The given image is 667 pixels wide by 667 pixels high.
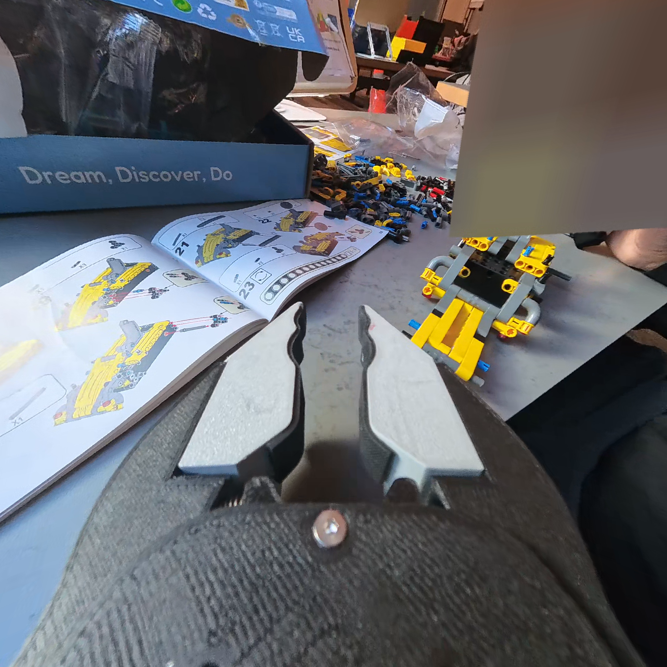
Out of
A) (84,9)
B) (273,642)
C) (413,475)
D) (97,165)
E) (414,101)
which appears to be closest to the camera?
(273,642)

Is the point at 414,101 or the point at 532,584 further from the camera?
the point at 414,101

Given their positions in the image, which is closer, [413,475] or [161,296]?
[413,475]

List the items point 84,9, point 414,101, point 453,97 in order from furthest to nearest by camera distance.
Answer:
point 453,97, point 414,101, point 84,9

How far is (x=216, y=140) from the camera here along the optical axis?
1.023 ft

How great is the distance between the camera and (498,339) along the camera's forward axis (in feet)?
0.708

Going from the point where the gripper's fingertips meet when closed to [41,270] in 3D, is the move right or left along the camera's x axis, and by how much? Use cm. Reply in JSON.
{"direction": "left", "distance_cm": 17.8}

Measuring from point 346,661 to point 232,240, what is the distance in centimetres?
23.4

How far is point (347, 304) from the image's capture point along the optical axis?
0.710 feet

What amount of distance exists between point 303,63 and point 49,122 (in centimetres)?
20.4

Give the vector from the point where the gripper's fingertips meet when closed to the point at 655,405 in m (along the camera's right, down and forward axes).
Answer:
(0.342, 0.091, 0.145)

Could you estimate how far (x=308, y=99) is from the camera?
2.672ft

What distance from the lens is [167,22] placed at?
0.186 meters

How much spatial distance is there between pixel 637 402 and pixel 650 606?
21.4 cm

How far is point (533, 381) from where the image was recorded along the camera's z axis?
0.193 metres

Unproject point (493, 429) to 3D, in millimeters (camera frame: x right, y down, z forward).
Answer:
(41, 25, 72)

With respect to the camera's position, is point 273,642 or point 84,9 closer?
point 273,642

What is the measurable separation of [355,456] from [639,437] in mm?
299

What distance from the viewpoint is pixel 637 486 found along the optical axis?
8.38 inches

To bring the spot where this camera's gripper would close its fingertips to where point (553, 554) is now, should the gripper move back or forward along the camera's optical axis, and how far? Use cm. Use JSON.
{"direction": "back", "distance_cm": 10.2}

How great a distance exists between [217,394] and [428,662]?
69mm

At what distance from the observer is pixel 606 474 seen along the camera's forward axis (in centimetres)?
23.2

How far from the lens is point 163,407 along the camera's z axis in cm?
14.0

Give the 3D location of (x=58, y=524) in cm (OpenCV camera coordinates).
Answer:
(-10.3, 7.2, 10.5)

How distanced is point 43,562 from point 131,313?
4.35 inches

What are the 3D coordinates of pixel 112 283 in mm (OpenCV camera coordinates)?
(-134, -31, 170)

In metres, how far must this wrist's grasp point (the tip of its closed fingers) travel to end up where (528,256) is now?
0.195
